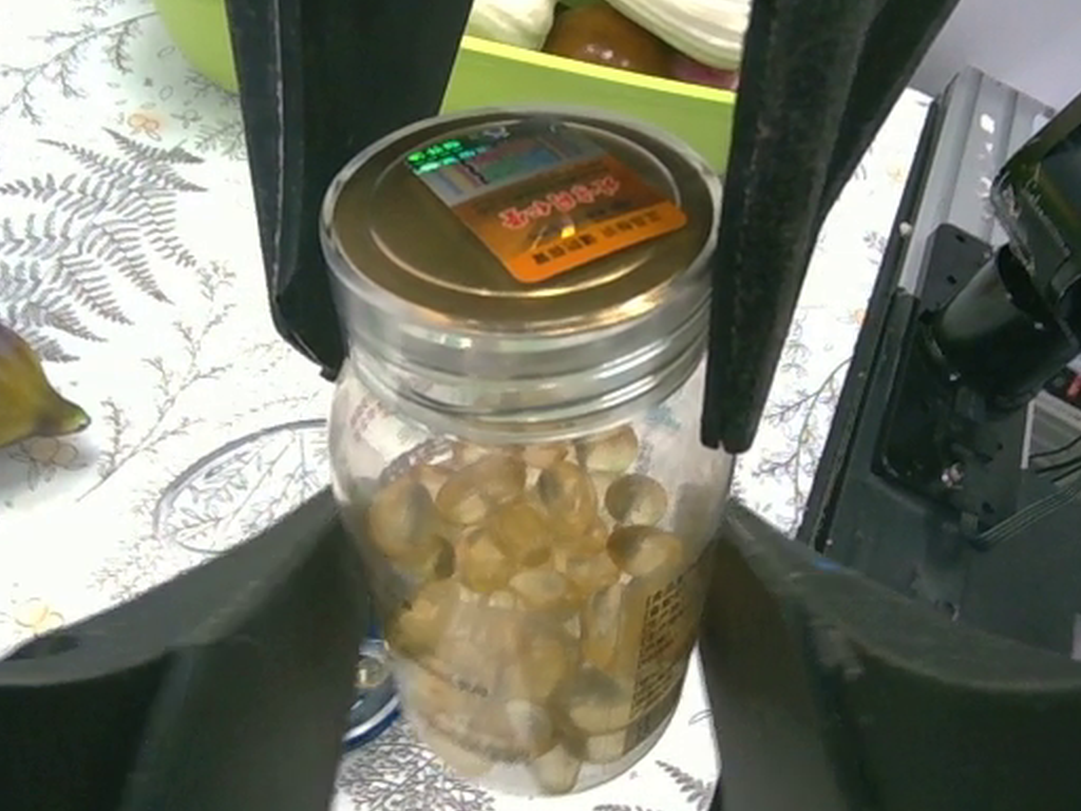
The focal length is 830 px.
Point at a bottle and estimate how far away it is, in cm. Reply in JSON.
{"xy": [533, 493], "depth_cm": 8.3}
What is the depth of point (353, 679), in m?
0.13
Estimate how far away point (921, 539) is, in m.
0.37
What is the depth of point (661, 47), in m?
0.40
